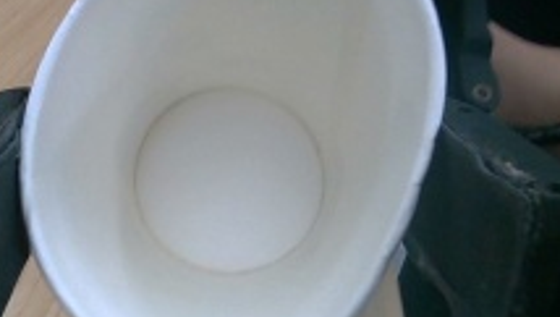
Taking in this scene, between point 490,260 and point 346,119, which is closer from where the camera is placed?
point 490,260

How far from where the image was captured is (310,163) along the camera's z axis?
14.6cm

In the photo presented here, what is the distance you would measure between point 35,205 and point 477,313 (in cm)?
6.8

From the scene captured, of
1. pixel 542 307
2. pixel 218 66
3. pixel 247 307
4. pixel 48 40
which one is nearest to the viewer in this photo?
pixel 542 307

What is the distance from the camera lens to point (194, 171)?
0.476 feet

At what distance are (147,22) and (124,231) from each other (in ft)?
0.153

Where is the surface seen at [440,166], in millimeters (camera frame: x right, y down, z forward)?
(25, 1, 95)

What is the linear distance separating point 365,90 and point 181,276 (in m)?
0.058

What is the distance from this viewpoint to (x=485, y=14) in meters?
0.176

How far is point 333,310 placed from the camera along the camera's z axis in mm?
91

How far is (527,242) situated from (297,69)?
0.066 m

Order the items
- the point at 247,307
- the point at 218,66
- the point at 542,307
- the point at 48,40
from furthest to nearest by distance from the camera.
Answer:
the point at 48,40 → the point at 218,66 → the point at 247,307 → the point at 542,307

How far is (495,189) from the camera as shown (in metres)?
0.083

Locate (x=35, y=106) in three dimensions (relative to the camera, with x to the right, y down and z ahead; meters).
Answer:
(-0.038, -0.008, 0.084)

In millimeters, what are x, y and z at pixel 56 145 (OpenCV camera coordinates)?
(-38, -2, 91)

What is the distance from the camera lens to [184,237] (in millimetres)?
143

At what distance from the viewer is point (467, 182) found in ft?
0.293

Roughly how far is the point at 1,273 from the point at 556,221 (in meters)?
0.076

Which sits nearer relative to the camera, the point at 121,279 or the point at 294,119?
the point at 121,279

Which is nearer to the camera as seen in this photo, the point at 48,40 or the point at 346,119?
the point at 346,119

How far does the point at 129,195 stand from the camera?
0.453ft

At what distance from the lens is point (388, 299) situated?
1.087ft
